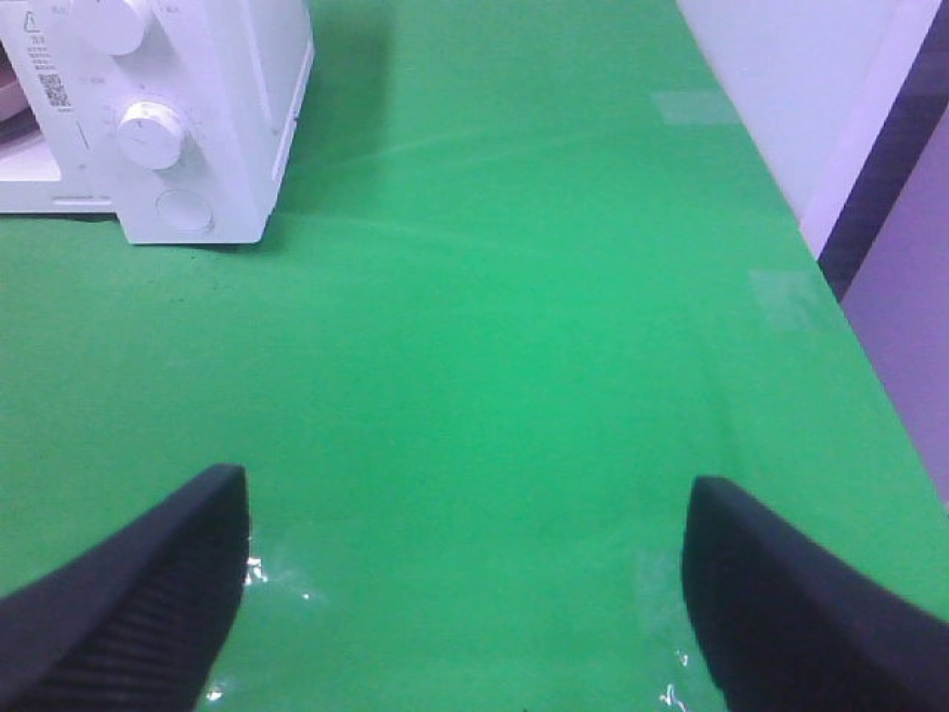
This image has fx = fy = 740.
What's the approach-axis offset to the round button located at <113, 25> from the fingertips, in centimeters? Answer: Approx. 32.2cm
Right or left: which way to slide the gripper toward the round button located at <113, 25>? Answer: Left
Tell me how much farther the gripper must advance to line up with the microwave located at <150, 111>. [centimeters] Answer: Approx. 35.3cm
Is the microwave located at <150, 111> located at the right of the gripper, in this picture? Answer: No
